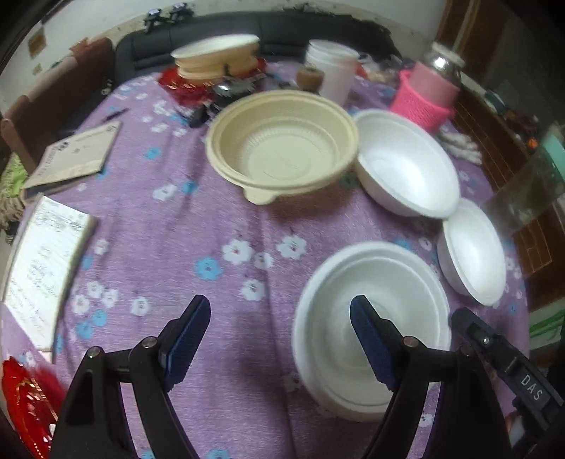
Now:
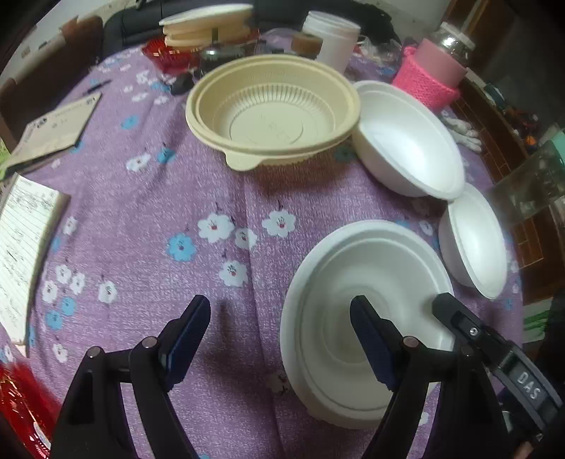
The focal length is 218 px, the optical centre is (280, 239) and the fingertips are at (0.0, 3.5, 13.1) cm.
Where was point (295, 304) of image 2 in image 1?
[305, 314]
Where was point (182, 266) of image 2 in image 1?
[209, 284]
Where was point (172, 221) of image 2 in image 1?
[199, 245]
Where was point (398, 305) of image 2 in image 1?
[398, 315]
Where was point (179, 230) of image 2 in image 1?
[205, 253]
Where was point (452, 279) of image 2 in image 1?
[450, 290]
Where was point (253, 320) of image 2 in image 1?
[270, 329]
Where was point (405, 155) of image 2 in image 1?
[404, 178]
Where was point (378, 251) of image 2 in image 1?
[378, 268]
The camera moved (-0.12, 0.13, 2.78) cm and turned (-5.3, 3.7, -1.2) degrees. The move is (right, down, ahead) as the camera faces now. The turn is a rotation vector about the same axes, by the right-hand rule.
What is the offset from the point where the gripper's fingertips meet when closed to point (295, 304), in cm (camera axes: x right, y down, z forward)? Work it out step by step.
Match in image 1: (305, 314)
Lens distortion: too large to triangulate
Estimated depth ≈ 10.7 cm
Right of the camera = (x - centre x) × depth / focal length = (295 - 280) × 10.7 / 218 = 0.7 cm
Down from the camera = (y - centre y) × depth / focal length = (304 - 239) × 10.7 / 218 = 3.2 cm
Offset = (right, down, depth) - fingertips = (0.7, 3.2, 10.7) - (0.0, 3.5, 13.1) = (0.7, -0.3, -2.4) cm
Between the fingers? yes
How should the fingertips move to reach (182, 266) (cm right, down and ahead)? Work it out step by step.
Match in image 1: (209, 284)
Lens distortion: too large to triangulate
Estimated depth ≈ 14.3 cm
Right of the camera ≈ -6.9 cm
Down from the camera ≈ 1.9 cm
Offset = (right, down, depth) - fingertips = (-6.9, 1.9, 14.3) - (0.0, 3.5, 13.1) = (-6.9, -1.6, 1.2) cm
Between the fingers? no
